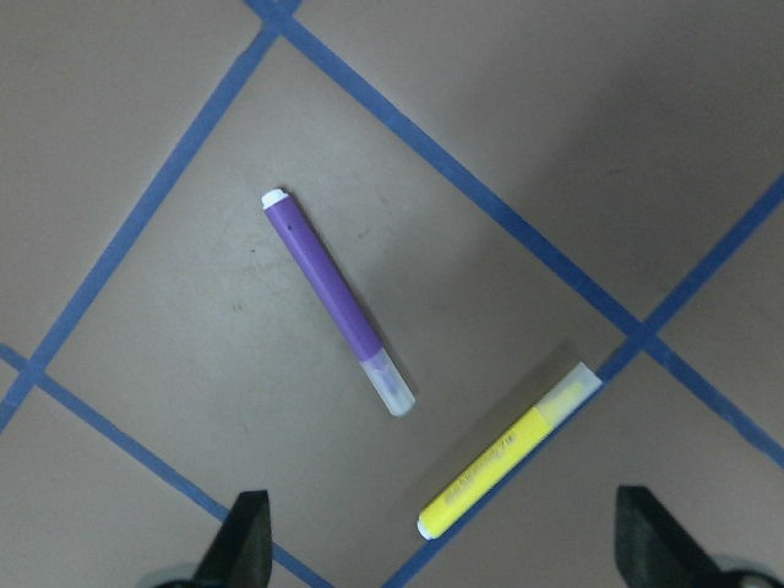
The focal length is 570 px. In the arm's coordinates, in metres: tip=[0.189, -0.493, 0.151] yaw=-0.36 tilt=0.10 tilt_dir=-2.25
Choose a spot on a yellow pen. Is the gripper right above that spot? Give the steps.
Yellow pen: pixel (508, 461)
Going straight down, the gripper lands at: (428, 343)
Error right in the picture: about 0.043 m
Error up in the picture: about -0.066 m
Picture right, in the arm's axes = (cos(yaw), sin(yaw)) = (cos(-0.36), sin(-0.36)) = (0.936, -0.352)
Picture up, in the arm's axes = (-sin(yaw), cos(yaw)) = (0.352, 0.936)
Move = error right * picture right + error up * picture up = 0.043 * (0.936, -0.352) + (-0.066) * (0.352, 0.936) = (0.017, -0.077) m
Target = tip + move = (0.189, -0.493) + (0.017, -0.077) = (0.206, -0.570) m
Length of the move = sqrt(0.017^2 + (-0.077)^2) = 0.079 m
Lined up (within 0.02 m)? 0.079 >= 0.02, so no
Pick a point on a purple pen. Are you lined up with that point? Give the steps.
Purple pen: pixel (337, 312)
Going straight down, the gripper lands at: (428, 343)
Error right in the picture: about -0.047 m
Error up in the picture: about 0.021 m
Picture right, in the arm's axes = (cos(yaw), sin(yaw)) = (cos(-0.36), sin(-0.36)) = (0.936, -0.352)
Picture up, in the arm's axes = (-sin(yaw), cos(yaw)) = (0.352, 0.936)
Move = error right * picture right + error up * picture up = -0.047 * (0.936, -0.352) + 0.021 * (0.352, 0.936) = (-0.037, 0.036) m
Target = tip + move = (0.189, -0.493) + (-0.037, 0.036) = (0.152, -0.457) m
Length of the move = sqrt((-0.037)^2 + 0.036^2) = 0.052 m
Lined up (within 0.02 m)? 0.052 >= 0.02, so no
